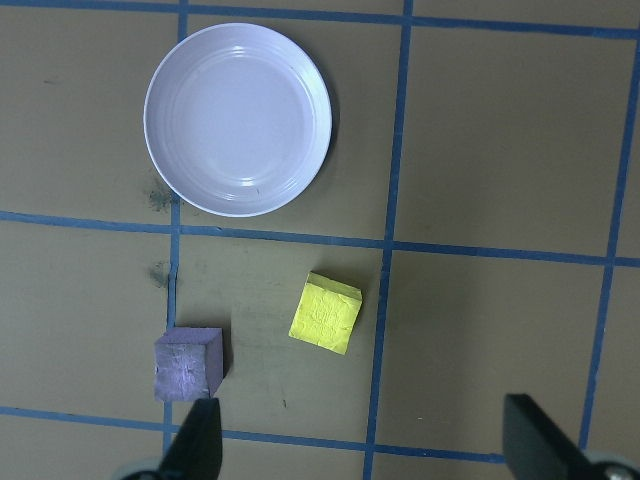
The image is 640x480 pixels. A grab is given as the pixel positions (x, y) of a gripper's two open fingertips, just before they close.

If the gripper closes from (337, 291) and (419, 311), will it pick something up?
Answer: No

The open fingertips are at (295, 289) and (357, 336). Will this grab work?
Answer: Yes

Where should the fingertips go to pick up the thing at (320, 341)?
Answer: [[291, 298], [362, 322]]

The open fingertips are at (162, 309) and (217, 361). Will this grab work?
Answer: No

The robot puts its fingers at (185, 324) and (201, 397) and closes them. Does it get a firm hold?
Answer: Yes

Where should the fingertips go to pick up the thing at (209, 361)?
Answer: [[152, 362], [229, 361]]

